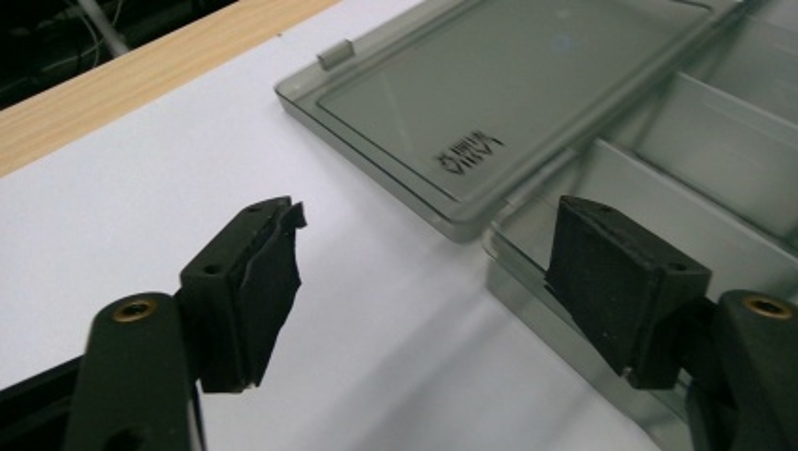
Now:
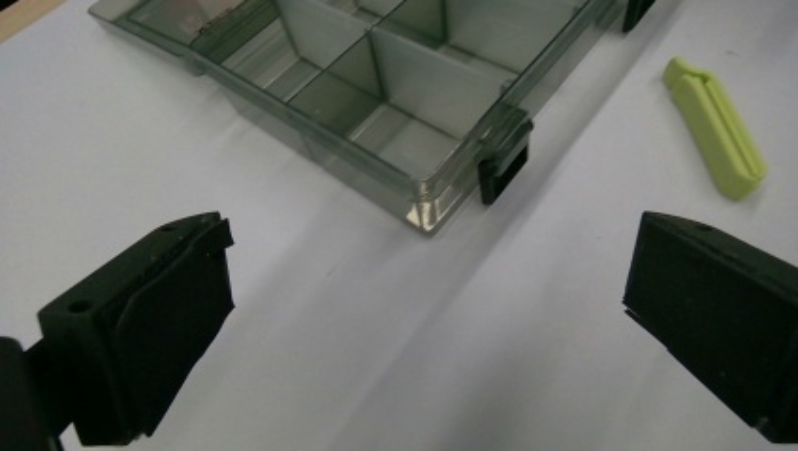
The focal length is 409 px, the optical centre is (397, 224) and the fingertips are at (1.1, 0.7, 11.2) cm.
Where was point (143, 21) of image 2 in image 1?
[334, 111]
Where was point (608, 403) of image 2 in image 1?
out of view
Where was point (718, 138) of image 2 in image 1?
out of view
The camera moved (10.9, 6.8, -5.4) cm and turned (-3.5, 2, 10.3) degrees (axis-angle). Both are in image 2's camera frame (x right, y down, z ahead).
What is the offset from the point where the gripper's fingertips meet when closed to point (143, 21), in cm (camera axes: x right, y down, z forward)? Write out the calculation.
Same point in image 1: (334, 111)
Lens distortion: small
Without the rotation = (334, 111) rotated by (3.5, -2, -10.3) degrees = (296, 98)
Parallax in x = 296 - 143 = 153 px
Pixels from centre = 296 - 397 = -101 px
Depth = (focal length * move right - pixels from centre * move ahead) / parallax = (409 * 10.9 - (-101) * (-5.4)) / 153 = (4458.1 - 545.4) / 153 = 3912.7 / 153 = 25.6 cm
Right of the camera ~ -16.0 cm
Down from the camera ~ -12.9 cm
From the fingertips = (right, down, depth) - fingertips = (-16.0, -12.9, 25.6) - (1.1, 0.7, 11.2) = (-17.1, -13.6, 14.4) cm
Between the fingers? no
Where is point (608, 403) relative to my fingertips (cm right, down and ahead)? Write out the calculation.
Same point in image 1: out of view, so can't triangulate
Depth ~ 12.5 cm
Right of the camera = (x - centre x) * depth / focal length = (608 - 397) * 12.5 / 409 = 6.4 cm
Down from the camera = (y - centre y) * depth / focal length = (403 - 224) * 12.5 / 409 = 5.5 cm
From the fingertips = (right, down, depth) - fingertips = (6.4, 5.5, 12.5) - (1.1, 0.7, 11.2) = (5.3, 4.8, 1.3) cm
Between the fingers? no
